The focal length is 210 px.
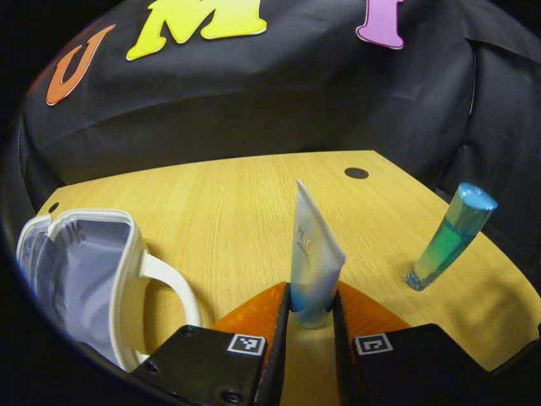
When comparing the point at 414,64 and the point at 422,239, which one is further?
the point at 414,64

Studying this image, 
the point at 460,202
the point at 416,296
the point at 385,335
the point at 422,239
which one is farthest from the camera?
the point at 422,239

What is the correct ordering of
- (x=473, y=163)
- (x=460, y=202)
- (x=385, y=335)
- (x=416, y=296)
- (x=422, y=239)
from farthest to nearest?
(x=473, y=163), (x=422, y=239), (x=416, y=296), (x=460, y=202), (x=385, y=335)

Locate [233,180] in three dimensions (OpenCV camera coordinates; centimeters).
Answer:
(-7.3, -4.9, 38.7)

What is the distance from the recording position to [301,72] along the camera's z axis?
0.354 m

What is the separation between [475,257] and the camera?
0.538 feet

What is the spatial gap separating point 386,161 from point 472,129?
1.238 feet

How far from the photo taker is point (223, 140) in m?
0.443

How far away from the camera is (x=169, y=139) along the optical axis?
418 mm

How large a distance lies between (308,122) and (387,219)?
31.7 cm

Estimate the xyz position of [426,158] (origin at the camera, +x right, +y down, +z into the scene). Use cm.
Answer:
(49.2, -16.6, 49.1)

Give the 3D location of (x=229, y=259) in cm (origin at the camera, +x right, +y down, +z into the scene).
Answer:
(-5.1, 7.5, 22.9)

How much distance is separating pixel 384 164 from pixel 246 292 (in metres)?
0.429

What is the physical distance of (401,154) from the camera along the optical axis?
0.507 m

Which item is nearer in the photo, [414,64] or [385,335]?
[385,335]

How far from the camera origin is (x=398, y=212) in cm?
27.2

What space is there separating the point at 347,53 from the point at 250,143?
13.45 inches

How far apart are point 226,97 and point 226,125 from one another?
0.246 ft

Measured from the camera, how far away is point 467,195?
0.091 meters

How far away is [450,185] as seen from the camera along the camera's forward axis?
47.9 centimetres

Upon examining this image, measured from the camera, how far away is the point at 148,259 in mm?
180

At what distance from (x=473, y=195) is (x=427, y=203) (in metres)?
0.238

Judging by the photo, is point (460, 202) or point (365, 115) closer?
point (460, 202)
